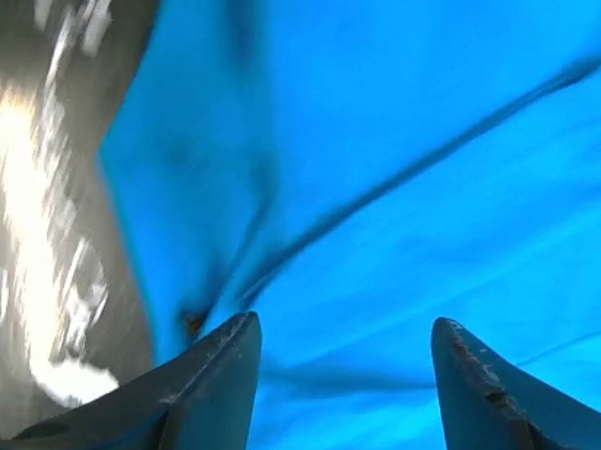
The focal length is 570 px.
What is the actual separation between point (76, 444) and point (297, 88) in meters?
0.135

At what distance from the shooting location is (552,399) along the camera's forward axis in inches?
3.42

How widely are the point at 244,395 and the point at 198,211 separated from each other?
0.245ft

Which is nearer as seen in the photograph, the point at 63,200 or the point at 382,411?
the point at 63,200

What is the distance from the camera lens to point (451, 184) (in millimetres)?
198

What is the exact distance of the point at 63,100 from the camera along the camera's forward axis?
17.7cm

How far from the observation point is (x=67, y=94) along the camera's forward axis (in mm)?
177

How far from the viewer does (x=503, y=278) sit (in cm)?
22.3

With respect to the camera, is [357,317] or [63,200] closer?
[63,200]

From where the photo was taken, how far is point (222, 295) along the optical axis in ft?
0.645

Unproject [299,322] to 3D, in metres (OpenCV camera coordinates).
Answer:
(0.000, 0.035, 0.205)

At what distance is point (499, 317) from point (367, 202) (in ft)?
0.268

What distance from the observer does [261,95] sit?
0.180 meters

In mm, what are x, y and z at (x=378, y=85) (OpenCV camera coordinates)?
(25, -45, 184)

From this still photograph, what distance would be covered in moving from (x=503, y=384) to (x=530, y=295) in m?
0.147

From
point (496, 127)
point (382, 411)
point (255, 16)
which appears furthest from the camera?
point (382, 411)

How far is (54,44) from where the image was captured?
17.3 cm

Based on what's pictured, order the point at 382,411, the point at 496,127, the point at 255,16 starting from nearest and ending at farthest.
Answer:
the point at 255,16, the point at 496,127, the point at 382,411

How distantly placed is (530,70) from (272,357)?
136mm

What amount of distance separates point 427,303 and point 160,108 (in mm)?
114

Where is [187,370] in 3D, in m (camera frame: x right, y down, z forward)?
(-0.020, 0.026, 0.103)

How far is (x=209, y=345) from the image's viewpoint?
4.68 inches

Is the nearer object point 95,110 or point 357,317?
point 95,110
